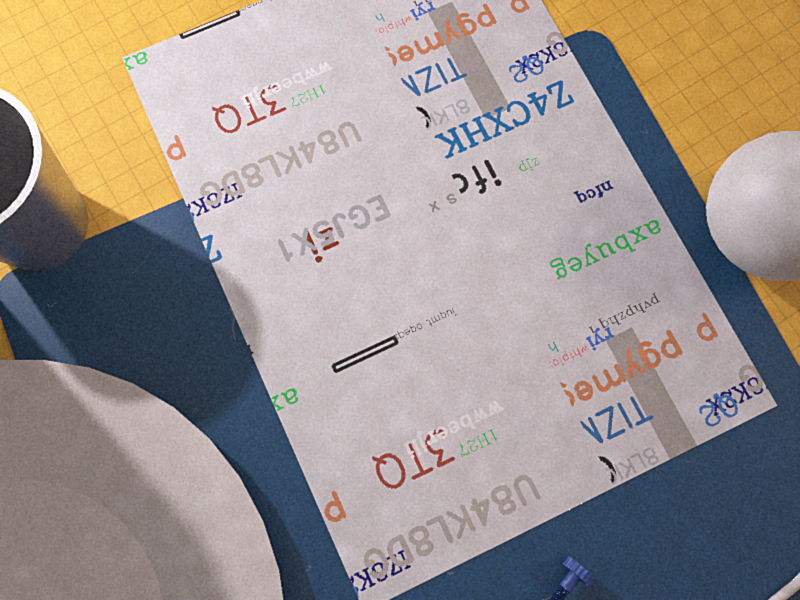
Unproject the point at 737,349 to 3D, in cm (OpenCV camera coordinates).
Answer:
(15.8, 2.3, 39.3)

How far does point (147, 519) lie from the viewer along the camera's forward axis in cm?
36.9

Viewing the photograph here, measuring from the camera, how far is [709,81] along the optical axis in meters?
0.428

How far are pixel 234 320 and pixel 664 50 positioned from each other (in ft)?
0.846

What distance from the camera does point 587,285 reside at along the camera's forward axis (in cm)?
40.1

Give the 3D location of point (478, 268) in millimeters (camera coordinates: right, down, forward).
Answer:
(38, -15, 403)

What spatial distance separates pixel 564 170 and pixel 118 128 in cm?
22.4

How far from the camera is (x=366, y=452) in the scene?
15.05 inches

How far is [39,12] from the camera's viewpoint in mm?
438

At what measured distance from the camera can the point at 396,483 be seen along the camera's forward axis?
37.9 centimetres

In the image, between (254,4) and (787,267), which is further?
(254,4)

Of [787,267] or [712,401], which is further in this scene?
[712,401]

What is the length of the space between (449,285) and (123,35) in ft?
0.704

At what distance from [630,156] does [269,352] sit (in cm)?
20.2

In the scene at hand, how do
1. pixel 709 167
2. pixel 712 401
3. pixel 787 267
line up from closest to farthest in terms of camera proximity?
pixel 787 267 < pixel 712 401 < pixel 709 167

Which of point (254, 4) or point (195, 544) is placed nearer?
point (195, 544)

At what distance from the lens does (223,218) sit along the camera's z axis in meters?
0.409

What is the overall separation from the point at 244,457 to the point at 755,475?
0.232 metres

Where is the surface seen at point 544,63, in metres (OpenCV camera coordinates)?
(0.074, -0.121, 0.429)

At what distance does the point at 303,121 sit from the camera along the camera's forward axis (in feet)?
1.383

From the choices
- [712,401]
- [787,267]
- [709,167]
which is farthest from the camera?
[709,167]

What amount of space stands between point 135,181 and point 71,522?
0.164 meters

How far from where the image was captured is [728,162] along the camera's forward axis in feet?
1.219
